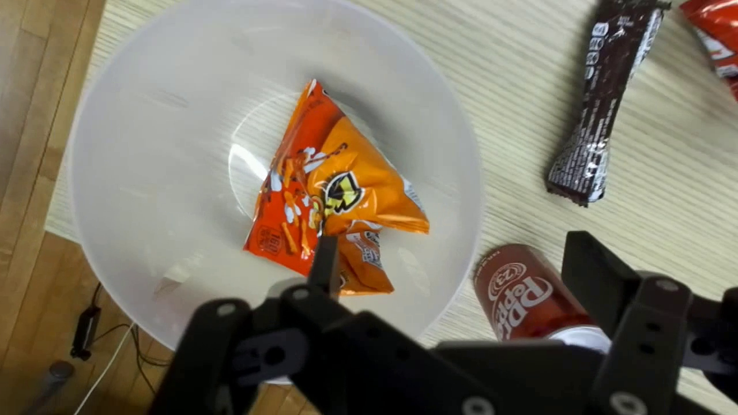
- Estimate the camera's range to the dark bar at (599, 109). Use cm.
- Approx. 25.7 centimetres.
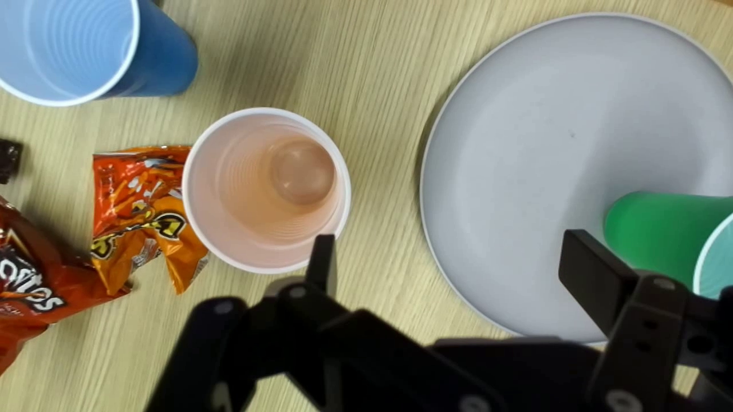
- Estimate the camera's range to the snack bag at (146, 217). Use cm.
- Approx. 29.8 centimetres.
